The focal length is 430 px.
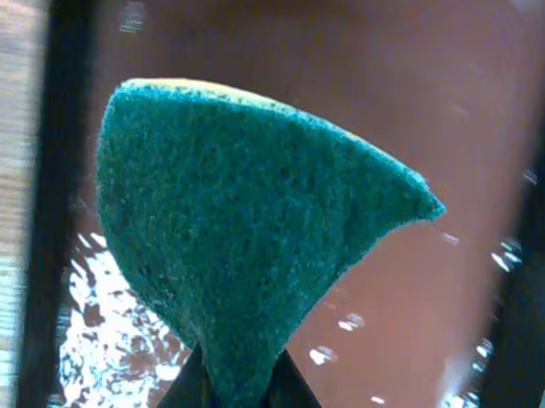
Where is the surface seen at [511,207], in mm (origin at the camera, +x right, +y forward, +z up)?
(97, 182, -2)

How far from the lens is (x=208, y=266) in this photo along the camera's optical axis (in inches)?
3.17

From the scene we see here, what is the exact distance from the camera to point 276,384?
7.3 cm

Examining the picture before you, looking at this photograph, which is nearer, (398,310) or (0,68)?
(0,68)

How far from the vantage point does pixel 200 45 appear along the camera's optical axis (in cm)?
16.0

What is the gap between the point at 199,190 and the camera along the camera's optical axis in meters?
0.080

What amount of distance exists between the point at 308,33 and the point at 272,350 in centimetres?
12.4

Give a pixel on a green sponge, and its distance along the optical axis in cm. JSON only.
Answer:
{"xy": [236, 241], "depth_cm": 8.0}

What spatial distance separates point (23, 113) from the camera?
0.160m

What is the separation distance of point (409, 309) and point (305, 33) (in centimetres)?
11.9

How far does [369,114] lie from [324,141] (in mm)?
98

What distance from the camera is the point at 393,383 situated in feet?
0.619

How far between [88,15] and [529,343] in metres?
0.203

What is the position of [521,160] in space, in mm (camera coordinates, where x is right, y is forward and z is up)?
(99, 180, 17)

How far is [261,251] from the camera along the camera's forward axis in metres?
0.080

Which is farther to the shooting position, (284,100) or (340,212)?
(284,100)

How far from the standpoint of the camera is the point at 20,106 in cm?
15.9
